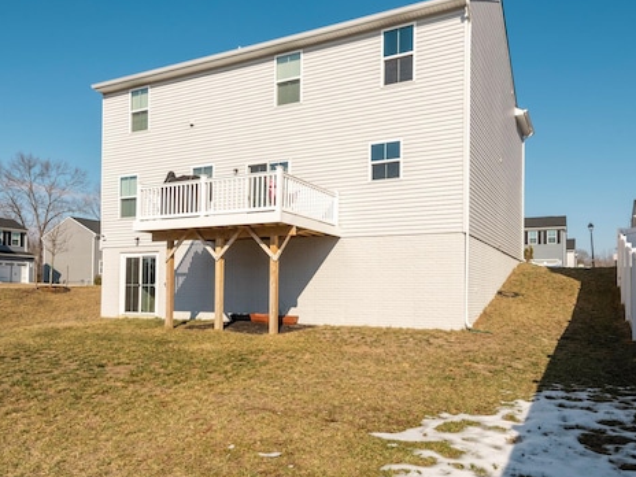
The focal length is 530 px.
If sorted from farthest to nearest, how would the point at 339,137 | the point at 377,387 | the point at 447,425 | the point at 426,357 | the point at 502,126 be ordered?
the point at 502,126 → the point at 339,137 → the point at 426,357 → the point at 377,387 → the point at 447,425

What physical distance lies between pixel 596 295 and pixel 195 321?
11.3 meters

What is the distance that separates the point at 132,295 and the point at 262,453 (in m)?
13.5

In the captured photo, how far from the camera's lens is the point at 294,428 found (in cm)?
550

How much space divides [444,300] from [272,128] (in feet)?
22.0

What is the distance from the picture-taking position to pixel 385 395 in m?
7.05

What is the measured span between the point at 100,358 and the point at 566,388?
24.5 ft

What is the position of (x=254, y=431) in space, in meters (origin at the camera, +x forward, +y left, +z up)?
(5.41, 0.64, -1.93)

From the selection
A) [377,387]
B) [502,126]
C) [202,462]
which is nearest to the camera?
[202,462]

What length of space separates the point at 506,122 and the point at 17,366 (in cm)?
1646

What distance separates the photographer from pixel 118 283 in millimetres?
17344

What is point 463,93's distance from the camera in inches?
503

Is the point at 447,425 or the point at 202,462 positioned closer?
the point at 202,462

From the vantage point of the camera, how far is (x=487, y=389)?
7.40 m

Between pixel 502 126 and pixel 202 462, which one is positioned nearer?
pixel 202 462

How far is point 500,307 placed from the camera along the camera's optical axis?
14459mm

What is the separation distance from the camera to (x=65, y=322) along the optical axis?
15962 mm

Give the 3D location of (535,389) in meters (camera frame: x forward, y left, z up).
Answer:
(7.43, -2.89, -2.02)

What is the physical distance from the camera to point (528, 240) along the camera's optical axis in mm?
43057

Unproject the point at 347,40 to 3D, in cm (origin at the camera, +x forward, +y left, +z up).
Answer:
(1416, -78, 529)

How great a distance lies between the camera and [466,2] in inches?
495

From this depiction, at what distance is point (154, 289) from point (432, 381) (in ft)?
36.7

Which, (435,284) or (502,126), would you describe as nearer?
(435,284)
